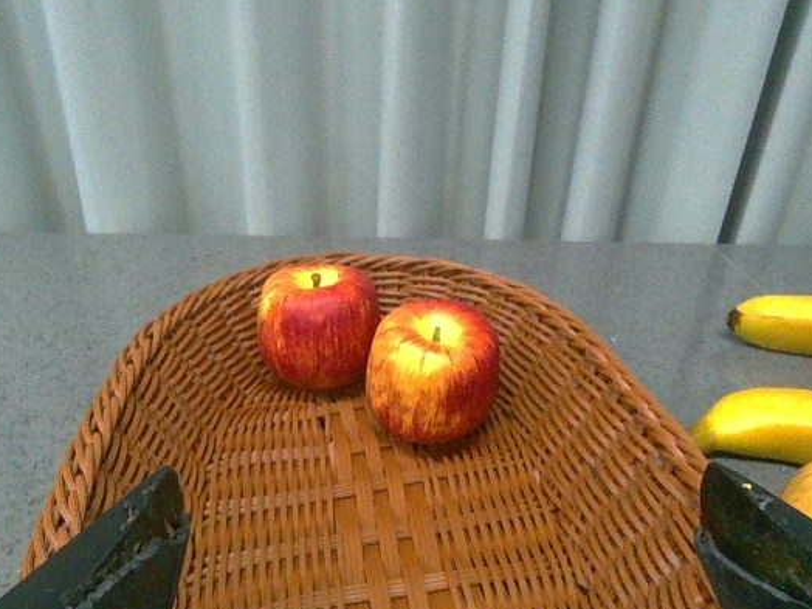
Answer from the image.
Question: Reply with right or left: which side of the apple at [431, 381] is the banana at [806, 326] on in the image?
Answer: right

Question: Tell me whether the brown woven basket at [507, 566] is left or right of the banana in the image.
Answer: left

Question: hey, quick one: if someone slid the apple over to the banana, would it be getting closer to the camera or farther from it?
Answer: farther

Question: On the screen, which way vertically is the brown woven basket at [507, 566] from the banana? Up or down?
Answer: down

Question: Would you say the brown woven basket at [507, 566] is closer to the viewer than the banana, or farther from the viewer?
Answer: closer

